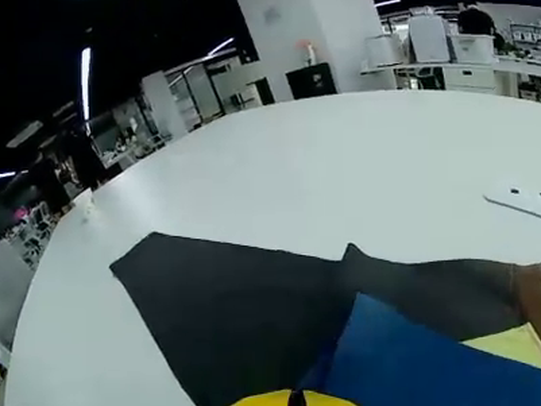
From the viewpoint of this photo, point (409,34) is 169.4 cm away.
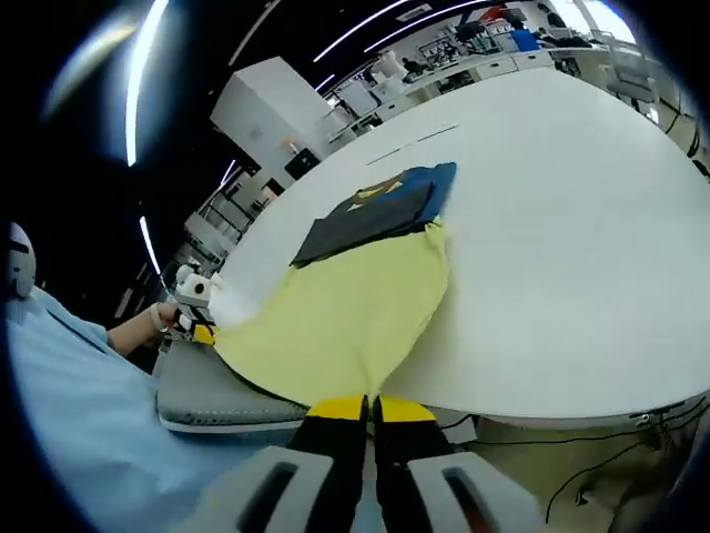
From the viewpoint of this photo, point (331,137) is 246.5 cm away.
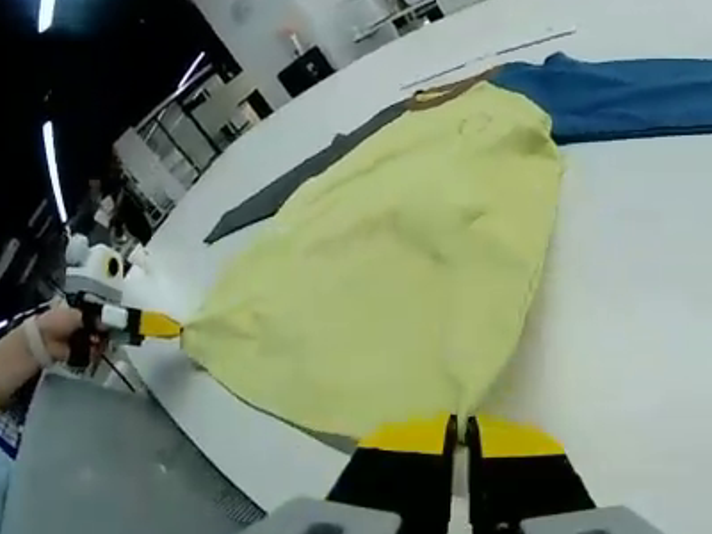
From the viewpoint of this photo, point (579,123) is 22.1 cm away.
